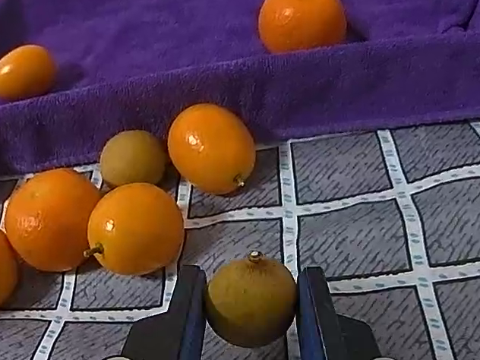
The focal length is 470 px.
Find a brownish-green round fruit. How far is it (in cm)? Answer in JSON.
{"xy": [251, 302], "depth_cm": 10.5}
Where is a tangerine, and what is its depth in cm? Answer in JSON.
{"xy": [301, 17], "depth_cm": 20.9}
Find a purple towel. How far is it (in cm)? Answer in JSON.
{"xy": [205, 10], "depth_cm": 29.5}
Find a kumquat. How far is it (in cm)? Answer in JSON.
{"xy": [23, 72], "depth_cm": 24.0}
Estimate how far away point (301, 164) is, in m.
0.187
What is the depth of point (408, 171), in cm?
17.4
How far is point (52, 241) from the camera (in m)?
0.154
